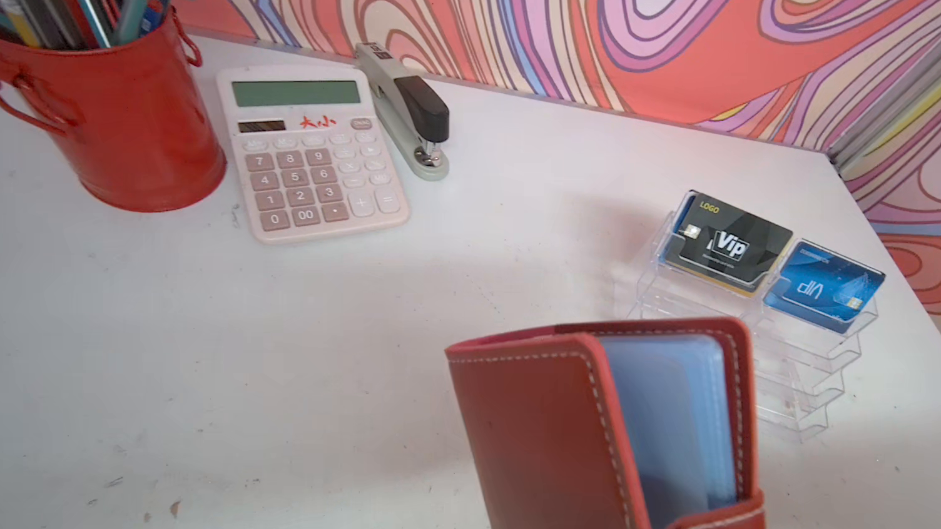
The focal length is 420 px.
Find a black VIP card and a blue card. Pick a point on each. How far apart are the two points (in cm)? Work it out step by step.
Black VIP card: pixel (726, 243), depth ≈ 33.6 cm
Blue card: pixel (821, 290), depth ≈ 35.8 cm
Difference across the image ≈ 9.8 cm
Depth difference = 35.8 − 33.6 = 2.2 cm
Straight-line distance = √(difference across the image² + depth difference²) = √(9.8² + 2.2²) = 10.0 cm
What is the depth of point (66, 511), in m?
0.22
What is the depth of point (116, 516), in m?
0.23
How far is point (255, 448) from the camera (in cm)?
26.2
